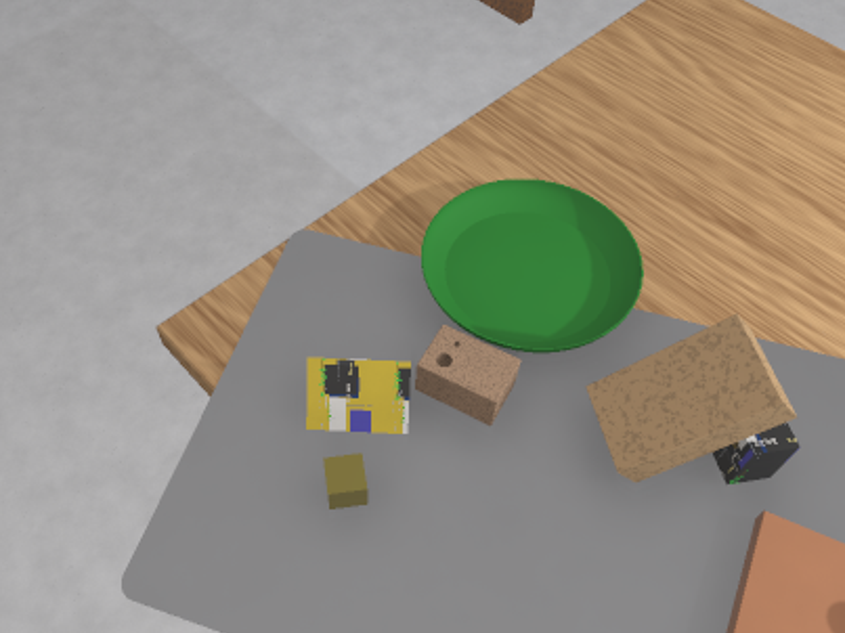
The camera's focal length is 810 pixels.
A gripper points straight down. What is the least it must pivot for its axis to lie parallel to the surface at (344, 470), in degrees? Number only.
90
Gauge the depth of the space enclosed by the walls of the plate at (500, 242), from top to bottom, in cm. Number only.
2
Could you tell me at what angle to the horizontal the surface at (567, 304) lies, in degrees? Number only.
0
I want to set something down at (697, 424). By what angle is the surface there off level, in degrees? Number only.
38
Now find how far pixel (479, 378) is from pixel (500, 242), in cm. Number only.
16
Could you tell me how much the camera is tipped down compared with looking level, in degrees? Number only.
55
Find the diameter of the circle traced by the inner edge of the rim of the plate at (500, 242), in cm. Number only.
17
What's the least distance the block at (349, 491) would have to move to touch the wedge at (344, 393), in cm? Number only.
3
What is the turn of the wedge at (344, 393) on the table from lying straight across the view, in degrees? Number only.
1
